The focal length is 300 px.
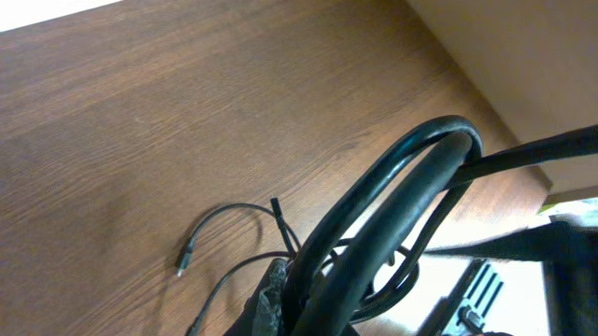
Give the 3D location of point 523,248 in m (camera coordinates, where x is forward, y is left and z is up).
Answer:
(0.157, -0.117, -0.042)

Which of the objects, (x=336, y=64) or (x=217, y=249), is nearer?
(x=217, y=249)

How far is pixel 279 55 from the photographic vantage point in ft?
1.872

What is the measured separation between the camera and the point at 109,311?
35.8 centimetres

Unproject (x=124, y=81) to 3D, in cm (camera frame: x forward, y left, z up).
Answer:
(45.1, 26.2, 13.0)

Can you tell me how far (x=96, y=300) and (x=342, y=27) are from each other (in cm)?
64.4

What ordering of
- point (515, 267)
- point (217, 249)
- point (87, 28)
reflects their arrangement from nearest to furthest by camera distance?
point (217, 249)
point (87, 28)
point (515, 267)

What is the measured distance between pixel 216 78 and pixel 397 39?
44.9cm

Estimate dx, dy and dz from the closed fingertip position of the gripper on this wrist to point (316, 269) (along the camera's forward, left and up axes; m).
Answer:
(-0.010, -0.006, 0.005)

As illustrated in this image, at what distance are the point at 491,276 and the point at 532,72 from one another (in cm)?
46.0

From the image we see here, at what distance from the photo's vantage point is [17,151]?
1.232 feet

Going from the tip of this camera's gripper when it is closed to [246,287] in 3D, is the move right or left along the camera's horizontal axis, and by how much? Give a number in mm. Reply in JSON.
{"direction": "left", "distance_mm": 74}

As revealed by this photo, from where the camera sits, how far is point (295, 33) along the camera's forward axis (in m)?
0.603

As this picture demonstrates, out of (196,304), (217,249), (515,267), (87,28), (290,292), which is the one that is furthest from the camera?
(515,267)

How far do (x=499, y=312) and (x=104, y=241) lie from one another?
0.666 m

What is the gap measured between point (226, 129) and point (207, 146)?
4.2 centimetres

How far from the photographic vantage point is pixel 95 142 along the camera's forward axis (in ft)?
1.347

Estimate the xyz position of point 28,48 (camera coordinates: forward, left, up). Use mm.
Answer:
(418, 377, 168)

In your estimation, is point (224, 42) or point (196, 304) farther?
point (224, 42)

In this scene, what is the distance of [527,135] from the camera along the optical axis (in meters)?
0.742

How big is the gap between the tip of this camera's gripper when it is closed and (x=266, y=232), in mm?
370

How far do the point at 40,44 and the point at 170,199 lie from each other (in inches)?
11.32

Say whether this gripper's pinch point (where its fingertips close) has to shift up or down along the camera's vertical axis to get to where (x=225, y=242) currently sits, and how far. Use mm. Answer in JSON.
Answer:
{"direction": "down", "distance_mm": 71}

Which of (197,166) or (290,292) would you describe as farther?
(197,166)

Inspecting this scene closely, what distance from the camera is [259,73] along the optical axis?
1.777 ft

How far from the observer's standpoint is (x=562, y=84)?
64.3 cm

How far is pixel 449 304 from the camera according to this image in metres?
0.528
